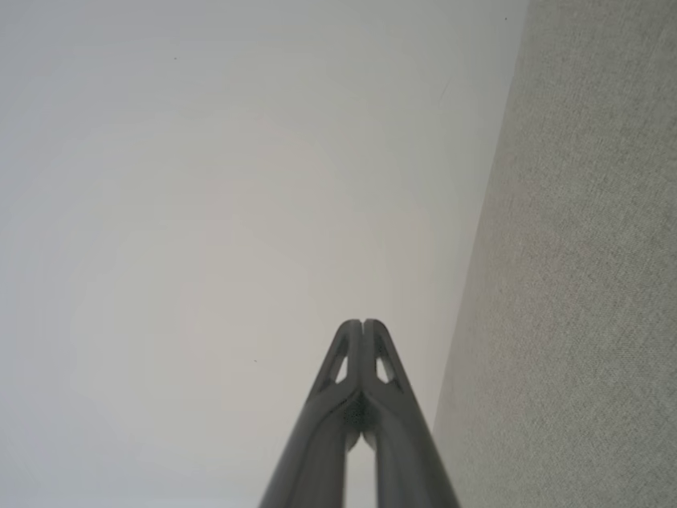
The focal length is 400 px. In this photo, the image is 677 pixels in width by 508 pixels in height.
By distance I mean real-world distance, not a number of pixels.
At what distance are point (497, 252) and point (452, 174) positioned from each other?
239mm

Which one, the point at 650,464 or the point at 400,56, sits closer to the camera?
the point at 650,464

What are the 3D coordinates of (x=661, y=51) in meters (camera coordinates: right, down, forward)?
(0.132, -0.083, 0.154)

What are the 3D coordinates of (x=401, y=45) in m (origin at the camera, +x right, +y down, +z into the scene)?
(0.077, -0.255, 0.485)

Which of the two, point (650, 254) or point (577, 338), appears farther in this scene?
point (577, 338)

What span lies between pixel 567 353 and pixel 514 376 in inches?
3.02

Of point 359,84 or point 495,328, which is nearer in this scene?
point 495,328

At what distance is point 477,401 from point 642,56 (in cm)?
30.7

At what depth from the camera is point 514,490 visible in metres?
0.286

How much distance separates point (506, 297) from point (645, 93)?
7.05 inches

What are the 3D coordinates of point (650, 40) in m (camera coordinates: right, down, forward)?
(0.132, -0.091, 0.159)

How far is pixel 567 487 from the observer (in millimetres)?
218

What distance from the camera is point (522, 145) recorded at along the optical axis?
287 millimetres

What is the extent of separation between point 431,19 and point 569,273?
15.61 inches

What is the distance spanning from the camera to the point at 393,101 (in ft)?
1.668

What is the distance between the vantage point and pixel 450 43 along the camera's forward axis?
0.484m

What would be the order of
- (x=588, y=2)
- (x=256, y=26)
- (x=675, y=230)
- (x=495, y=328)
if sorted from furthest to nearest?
(x=256, y=26)
(x=495, y=328)
(x=588, y=2)
(x=675, y=230)

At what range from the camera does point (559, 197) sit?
0.231 meters

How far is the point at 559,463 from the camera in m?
0.226

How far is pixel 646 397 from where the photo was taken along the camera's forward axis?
160 mm

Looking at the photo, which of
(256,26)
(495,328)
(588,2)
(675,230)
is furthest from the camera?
(256,26)

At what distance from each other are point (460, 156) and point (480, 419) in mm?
337

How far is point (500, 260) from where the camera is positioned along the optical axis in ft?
1.058
